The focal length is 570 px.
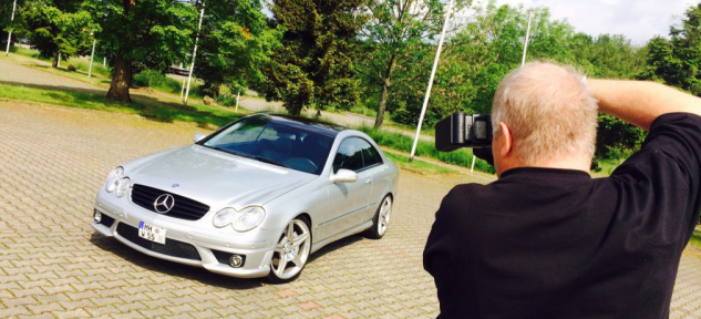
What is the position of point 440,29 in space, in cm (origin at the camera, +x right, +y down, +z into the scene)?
(484, -702, 3064)

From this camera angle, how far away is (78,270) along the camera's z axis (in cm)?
510

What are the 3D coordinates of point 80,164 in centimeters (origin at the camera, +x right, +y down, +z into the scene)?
(-477, 9, 1004)

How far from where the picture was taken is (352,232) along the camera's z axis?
7563 millimetres

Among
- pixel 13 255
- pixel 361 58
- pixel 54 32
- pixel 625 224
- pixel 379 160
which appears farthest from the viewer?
pixel 54 32

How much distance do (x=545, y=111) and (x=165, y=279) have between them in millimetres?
4512

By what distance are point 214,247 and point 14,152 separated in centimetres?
653

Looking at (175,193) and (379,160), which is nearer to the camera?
(175,193)

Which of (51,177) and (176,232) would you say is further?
(51,177)

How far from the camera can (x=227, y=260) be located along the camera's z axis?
5330 mm

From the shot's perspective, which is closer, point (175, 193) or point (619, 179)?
point (619, 179)

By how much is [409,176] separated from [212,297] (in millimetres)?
14575

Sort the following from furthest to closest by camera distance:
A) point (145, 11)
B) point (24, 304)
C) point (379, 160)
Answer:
1. point (145, 11)
2. point (379, 160)
3. point (24, 304)

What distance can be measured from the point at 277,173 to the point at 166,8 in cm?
1359

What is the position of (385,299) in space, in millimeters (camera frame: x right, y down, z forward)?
(375, 1483, 6021)

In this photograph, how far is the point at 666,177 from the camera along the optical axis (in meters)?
1.57

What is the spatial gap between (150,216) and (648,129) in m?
4.62

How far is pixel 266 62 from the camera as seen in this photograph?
23406mm

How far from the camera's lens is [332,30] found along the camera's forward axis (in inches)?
1037

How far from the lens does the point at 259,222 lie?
5.39 meters

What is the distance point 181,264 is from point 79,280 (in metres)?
1.02

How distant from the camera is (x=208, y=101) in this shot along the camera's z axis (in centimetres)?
3451

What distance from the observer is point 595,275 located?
1.51 meters
